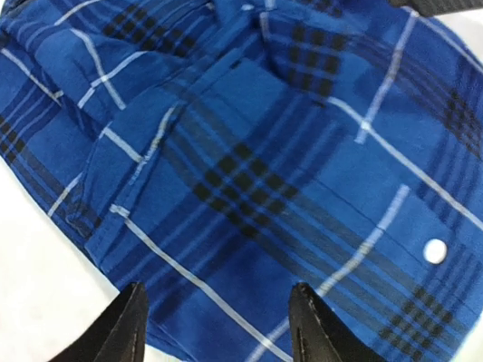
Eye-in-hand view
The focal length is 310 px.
Question: Estimate the distance from the fingertips to the white button at pixel column 435, row 249.
Answer: 11.9 cm

Question: how much left or right till im lined up with the plaid cloth at pixel column 212, row 101
Answer: left by 0.3 cm

Question: Depth to the plaid cloth at pixel column 212, row 101, please.
Answer: 15.4 cm

